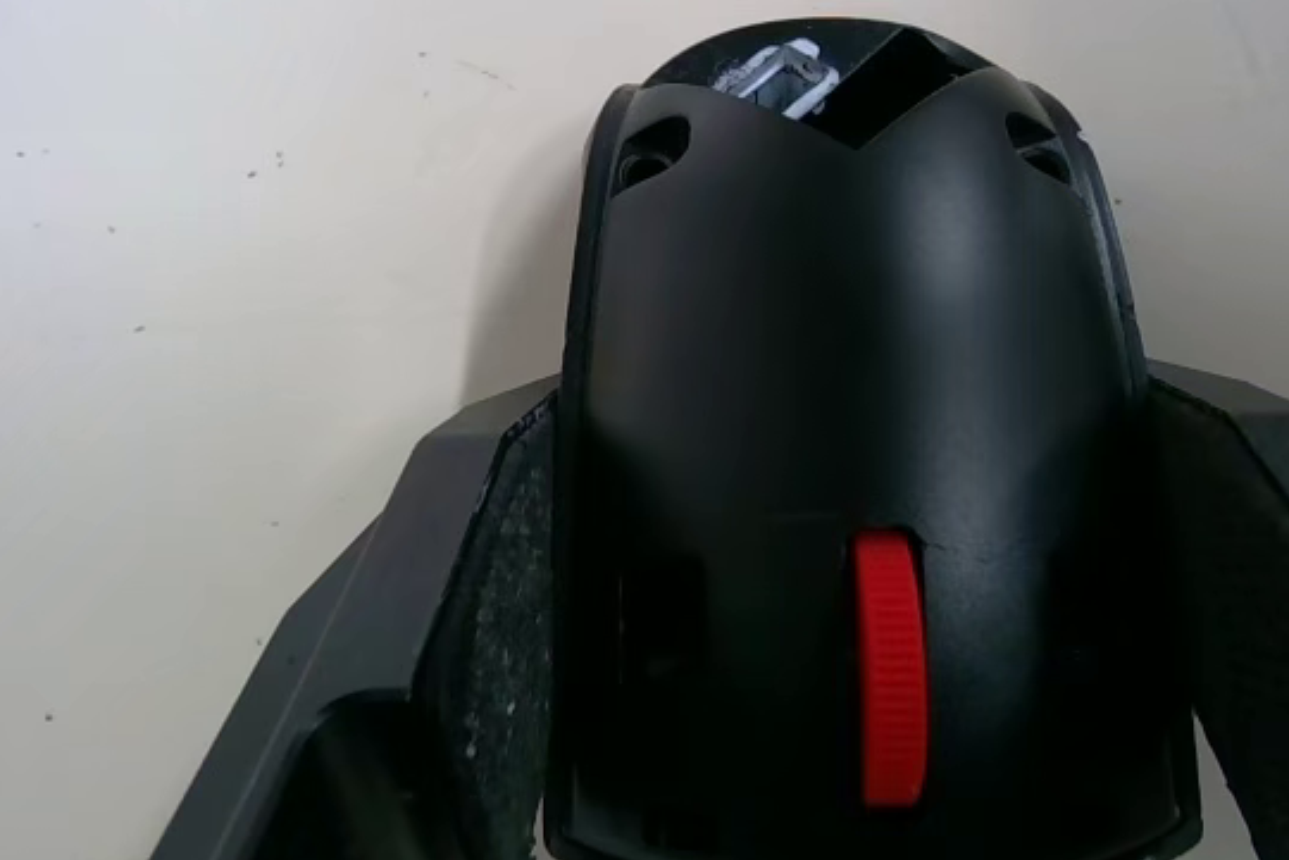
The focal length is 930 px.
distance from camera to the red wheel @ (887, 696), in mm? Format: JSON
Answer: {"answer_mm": 67}
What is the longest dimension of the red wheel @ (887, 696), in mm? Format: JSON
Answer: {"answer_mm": 20}
